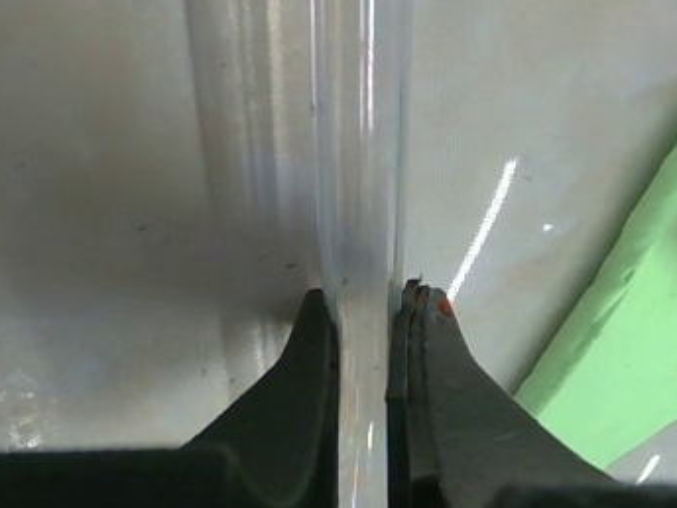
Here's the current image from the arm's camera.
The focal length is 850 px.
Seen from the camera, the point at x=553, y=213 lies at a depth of 0.174 m.
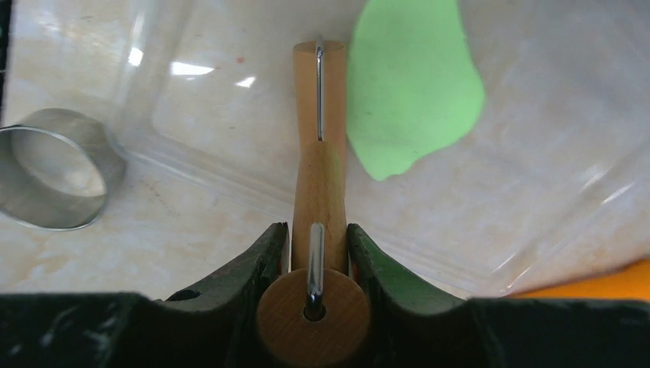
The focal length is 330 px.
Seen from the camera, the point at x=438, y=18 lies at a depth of 0.200 m.
